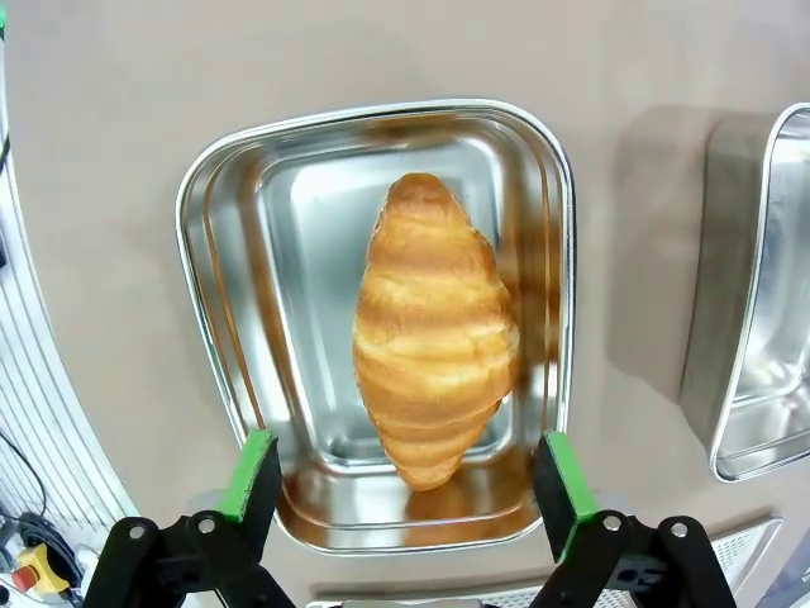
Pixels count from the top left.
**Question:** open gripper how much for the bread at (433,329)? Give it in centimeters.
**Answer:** about 6.6 cm

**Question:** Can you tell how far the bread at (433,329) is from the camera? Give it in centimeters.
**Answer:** about 16.4 cm

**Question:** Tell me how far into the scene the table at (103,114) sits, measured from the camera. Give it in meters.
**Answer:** about 0.173 m

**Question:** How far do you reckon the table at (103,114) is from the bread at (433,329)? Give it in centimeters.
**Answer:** about 18.7 cm

